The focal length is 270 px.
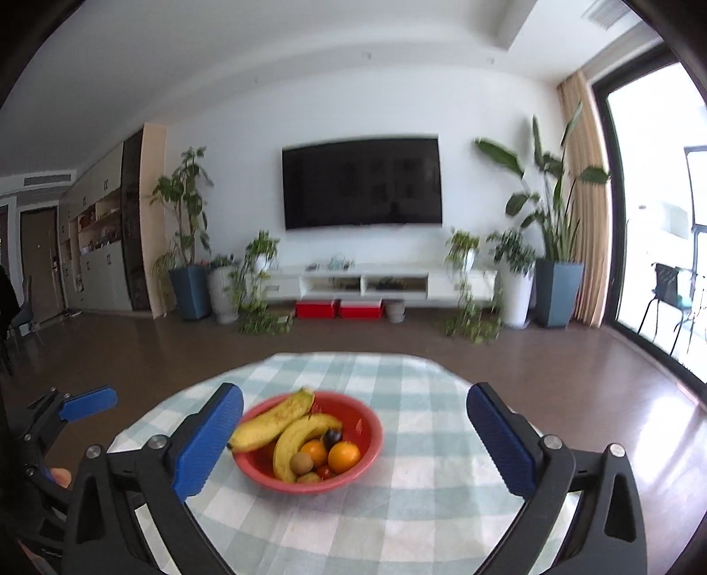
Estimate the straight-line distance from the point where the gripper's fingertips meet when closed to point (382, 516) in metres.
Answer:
0.22

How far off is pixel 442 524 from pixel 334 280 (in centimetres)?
219.2

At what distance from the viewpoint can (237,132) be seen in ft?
6.92

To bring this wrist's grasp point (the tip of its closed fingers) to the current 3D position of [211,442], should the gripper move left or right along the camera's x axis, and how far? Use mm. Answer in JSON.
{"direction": "left", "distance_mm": 51}

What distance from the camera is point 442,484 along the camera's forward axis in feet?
0.88

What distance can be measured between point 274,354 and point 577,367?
6.502 ft

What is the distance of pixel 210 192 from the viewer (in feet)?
7.55

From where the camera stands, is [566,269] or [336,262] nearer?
[566,269]

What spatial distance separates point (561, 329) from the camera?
1.77 m

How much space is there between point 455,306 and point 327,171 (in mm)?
1649

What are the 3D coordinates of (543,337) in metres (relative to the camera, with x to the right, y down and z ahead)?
(1.423, 0.232, 1.674)

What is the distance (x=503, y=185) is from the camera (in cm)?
188.4

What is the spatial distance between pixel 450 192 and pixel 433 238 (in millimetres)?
419

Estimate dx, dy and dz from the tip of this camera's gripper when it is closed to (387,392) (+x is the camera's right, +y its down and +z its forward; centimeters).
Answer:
(6.0, 12.1, 35.0)

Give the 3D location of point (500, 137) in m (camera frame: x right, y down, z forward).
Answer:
(1.280, -1.478, 1.773)

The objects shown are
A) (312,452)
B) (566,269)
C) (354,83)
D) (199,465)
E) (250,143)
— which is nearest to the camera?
(199,465)

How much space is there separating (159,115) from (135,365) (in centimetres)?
272.4

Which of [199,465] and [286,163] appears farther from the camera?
[286,163]

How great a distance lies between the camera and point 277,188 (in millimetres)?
2209

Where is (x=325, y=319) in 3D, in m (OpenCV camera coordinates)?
(-0.245, 0.107, 2.269)

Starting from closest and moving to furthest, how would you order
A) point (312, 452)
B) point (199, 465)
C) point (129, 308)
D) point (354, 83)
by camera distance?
1. point (199, 465)
2. point (312, 452)
3. point (354, 83)
4. point (129, 308)

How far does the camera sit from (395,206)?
207.5 cm

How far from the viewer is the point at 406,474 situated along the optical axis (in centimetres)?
29.3

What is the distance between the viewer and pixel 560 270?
158.7 centimetres

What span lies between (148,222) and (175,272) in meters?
0.86

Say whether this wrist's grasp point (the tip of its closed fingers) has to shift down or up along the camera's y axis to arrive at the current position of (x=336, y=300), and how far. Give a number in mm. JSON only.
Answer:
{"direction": "up", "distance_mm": 86}

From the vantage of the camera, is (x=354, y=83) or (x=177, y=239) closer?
(x=354, y=83)
